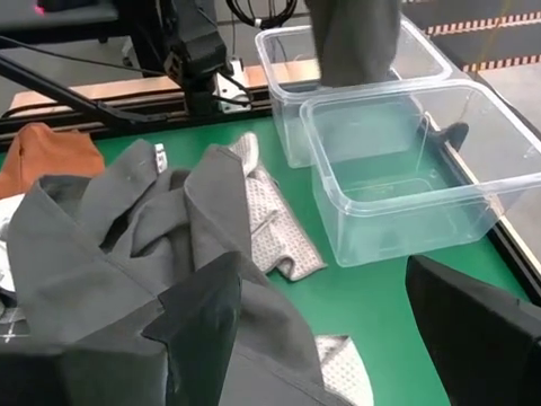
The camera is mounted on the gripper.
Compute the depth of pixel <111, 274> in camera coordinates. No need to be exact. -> The image puts pixel <111, 274> at a depth of 14 inches.
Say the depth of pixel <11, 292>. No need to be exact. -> The range from the camera to pixel <11, 292> is 16 inches.
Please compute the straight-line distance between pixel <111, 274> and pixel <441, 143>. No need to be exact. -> A straight line from pixel <111, 274> to pixel <441, 143> would be 20 inches long.
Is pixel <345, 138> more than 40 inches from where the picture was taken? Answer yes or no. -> no
